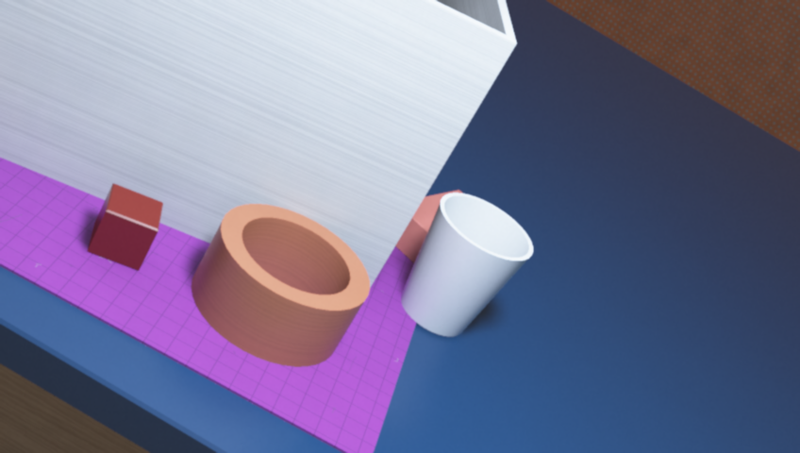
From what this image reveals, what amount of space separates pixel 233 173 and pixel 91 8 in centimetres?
13.9

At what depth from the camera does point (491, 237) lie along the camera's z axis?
950mm

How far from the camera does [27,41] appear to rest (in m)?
0.804

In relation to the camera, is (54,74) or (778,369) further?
(778,369)

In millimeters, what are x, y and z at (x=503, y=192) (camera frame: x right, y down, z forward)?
(95, -31, 1190)

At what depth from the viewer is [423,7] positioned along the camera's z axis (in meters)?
0.800

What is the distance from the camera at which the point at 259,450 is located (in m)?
0.737

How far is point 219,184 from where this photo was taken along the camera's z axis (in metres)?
0.859

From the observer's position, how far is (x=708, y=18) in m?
4.209

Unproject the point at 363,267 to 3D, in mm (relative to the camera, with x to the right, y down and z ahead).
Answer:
(-24, 27, 856)

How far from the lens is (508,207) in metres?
1.171

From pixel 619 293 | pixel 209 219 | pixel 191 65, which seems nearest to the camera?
pixel 191 65

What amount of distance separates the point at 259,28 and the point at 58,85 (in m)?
0.134

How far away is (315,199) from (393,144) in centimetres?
6.6

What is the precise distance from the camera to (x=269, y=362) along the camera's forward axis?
0.805 metres

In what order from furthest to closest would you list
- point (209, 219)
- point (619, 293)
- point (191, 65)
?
point (619, 293), point (209, 219), point (191, 65)

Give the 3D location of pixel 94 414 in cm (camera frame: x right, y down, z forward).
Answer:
(-17.2, 10.6, 73.1)

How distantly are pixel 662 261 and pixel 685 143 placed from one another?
0.366 meters

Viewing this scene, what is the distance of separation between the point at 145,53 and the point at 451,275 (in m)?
0.256

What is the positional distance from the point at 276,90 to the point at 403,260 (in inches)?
8.56

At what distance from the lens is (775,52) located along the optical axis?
162.53 inches
